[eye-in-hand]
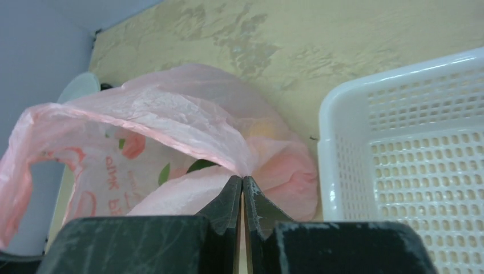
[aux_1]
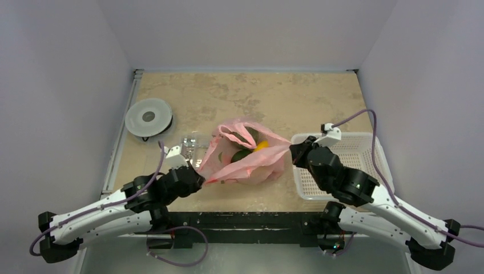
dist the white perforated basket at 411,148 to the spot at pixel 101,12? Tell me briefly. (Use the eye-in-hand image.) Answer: Close to 89.5 cm.
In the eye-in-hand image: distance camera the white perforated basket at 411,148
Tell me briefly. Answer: Close to 30.4 cm.
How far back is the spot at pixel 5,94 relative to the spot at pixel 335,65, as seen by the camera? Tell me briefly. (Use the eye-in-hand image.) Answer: 24.4 cm farther.
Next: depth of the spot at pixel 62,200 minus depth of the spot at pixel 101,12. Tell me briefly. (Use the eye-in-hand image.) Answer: -12.2 cm, approximately.
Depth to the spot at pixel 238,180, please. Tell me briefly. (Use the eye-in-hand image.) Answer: The depth is 13.2 cm.
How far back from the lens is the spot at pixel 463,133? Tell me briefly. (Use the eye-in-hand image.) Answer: It's about 28.4 cm away.
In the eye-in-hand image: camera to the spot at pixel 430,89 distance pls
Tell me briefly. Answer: The camera is 24.4 cm from the spot at pixel 430,89.
